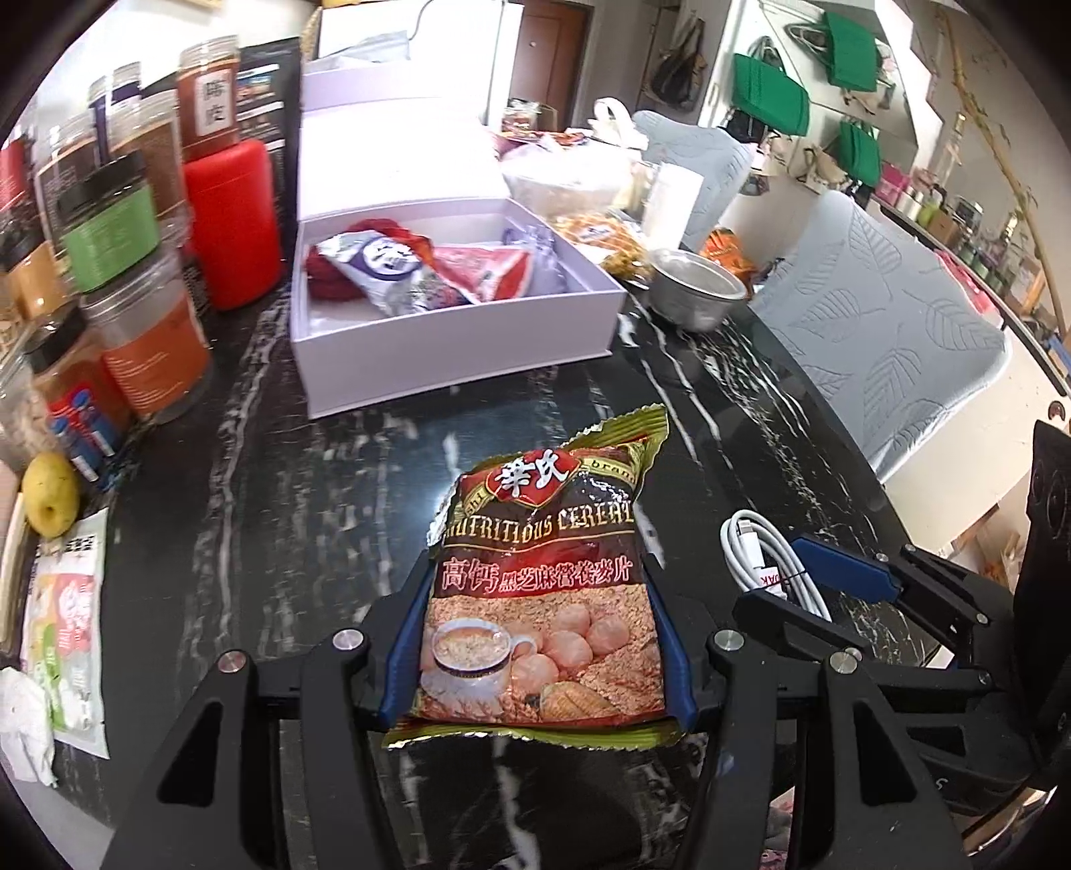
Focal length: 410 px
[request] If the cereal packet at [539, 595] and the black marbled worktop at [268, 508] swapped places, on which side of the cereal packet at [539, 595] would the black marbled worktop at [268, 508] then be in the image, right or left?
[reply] right
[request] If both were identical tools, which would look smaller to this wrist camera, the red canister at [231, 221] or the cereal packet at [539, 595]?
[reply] the red canister
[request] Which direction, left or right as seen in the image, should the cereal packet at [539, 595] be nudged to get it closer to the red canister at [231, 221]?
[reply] left
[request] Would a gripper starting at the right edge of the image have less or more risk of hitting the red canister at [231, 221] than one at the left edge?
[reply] less
